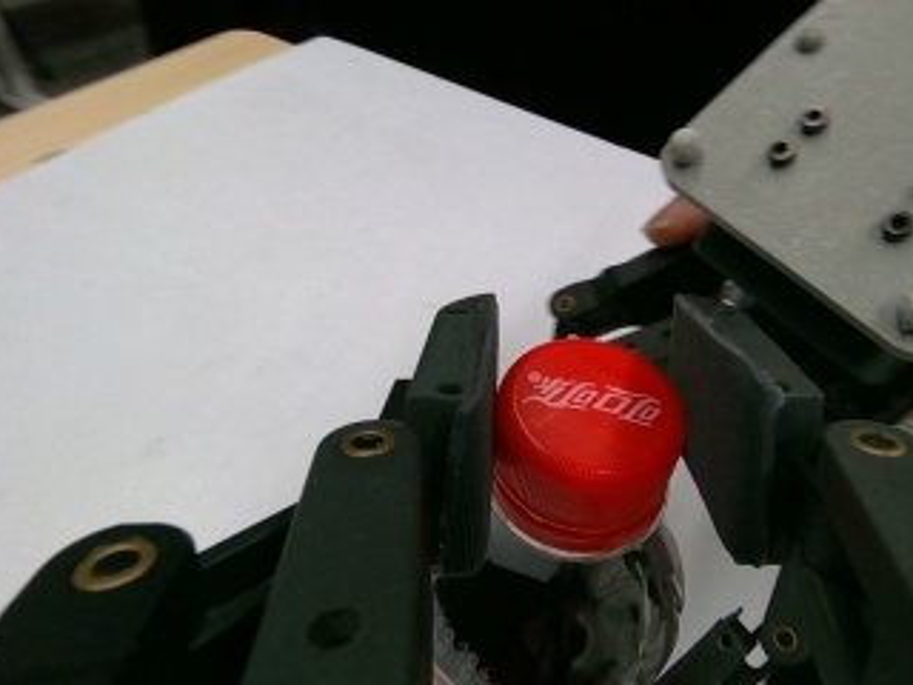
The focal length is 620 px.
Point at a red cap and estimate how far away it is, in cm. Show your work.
Pixel: (589, 420)
Endpoints: (585, 558), (593, 341)
Span in pixels = sqrt((593 - 585)**2 + (558 - 341)**2) = 217 px
Real span ~ 3.6 cm
Distance from the camera = focal length * real span / span in pixels = 620 * 3.6 / 217 = 10.3 cm
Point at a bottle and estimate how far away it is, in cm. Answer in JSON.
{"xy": [566, 615], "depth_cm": 13.1}
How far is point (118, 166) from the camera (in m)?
0.399
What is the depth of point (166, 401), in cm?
29.5
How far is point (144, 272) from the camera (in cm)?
34.5
